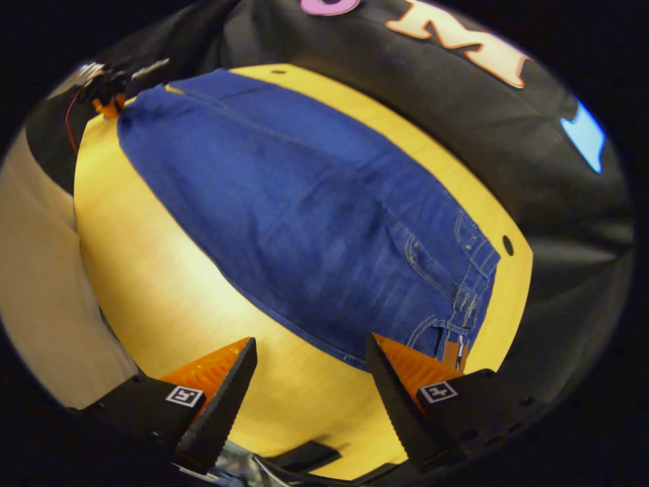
1. How much farther off is point 430,317 than point 257,323 in inches?
1.9 in
2. What depth would a depth sensor at the camera report for point 455,254 in inches?
11.5 in
3. How far away does point 274,374 sit from the point where this was shot in inches?
6.8 in
4. How far is point 268,216 to point 274,374 in inches?
7.5 in
5. Measure the straight-line distance from point 455,254 to point 430,317. Report lengths in inches.
4.8 in
